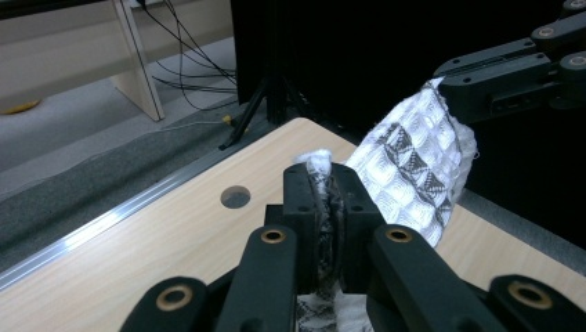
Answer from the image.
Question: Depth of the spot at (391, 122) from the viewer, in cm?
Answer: Depth: 14.2 cm.

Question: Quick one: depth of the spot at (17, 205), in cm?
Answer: Roughly 122.2 cm.

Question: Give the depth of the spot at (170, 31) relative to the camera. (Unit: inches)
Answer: It's 57.3 in away.

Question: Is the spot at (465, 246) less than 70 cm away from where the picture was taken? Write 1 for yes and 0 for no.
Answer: 1

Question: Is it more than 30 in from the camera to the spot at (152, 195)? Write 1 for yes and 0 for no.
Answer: 1

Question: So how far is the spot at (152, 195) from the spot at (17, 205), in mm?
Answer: Looks like 538 mm.

